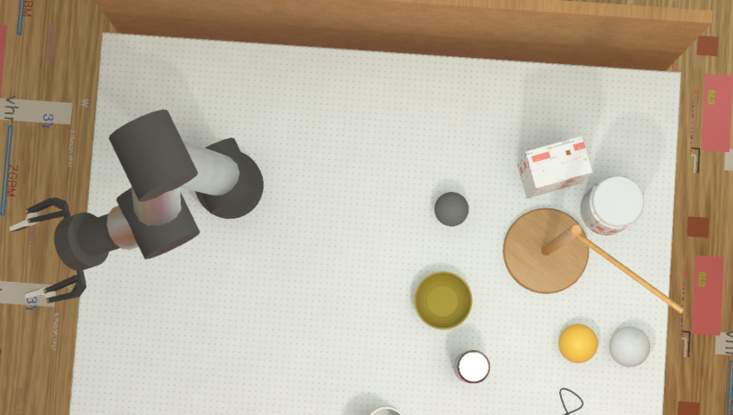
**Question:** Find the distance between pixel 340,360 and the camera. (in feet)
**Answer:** 9 ft.

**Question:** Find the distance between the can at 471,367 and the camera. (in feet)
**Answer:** 9 ft.

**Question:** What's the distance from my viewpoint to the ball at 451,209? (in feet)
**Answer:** 9 ft.

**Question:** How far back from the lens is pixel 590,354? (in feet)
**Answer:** 9 ft.

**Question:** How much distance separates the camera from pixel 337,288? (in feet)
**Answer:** 9 ft.

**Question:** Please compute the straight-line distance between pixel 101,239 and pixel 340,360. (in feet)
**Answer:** 2 ft.

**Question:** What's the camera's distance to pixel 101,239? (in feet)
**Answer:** 8 ft.

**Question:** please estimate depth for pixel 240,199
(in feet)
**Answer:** 9 ft.

